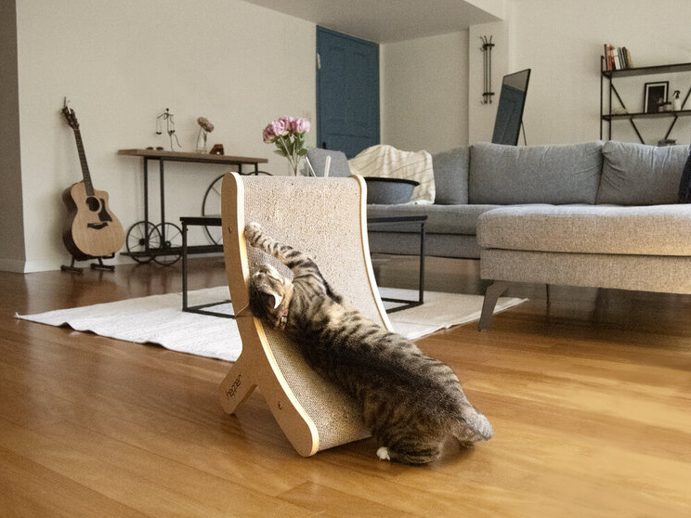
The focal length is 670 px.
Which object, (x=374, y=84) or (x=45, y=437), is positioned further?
(x=374, y=84)

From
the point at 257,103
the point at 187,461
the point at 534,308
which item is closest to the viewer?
the point at 187,461

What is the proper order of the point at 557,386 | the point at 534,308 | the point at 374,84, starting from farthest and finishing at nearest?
the point at 374,84, the point at 534,308, the point at 557,386

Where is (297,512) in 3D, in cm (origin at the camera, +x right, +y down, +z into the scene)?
(-8, 41, 108)

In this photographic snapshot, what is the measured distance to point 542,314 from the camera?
2777 millimetres

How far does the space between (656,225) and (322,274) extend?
3.72 ft

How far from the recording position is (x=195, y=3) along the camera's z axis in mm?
5614

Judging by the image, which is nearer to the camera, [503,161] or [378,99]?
[503,161]

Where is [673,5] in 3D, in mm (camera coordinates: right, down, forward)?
(2983, -2309, 5934)

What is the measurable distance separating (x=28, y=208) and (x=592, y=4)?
529 cm

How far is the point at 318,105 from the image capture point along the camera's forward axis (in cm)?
689

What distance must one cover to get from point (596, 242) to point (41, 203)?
391cm

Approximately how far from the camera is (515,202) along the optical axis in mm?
4058

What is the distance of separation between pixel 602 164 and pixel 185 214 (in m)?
3.43

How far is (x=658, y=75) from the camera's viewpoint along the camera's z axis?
6047 mm

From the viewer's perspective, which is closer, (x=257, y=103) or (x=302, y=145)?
(x=302, y=145)

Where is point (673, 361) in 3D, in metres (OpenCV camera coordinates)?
(1.00, 0.31, 1.98)

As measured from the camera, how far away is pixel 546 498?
1115 millimetres

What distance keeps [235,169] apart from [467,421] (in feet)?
16.4

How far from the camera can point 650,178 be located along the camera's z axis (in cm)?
363

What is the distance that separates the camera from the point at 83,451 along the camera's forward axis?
1.37 meters

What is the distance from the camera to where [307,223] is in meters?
1.58

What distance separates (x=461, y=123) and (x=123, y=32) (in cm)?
369
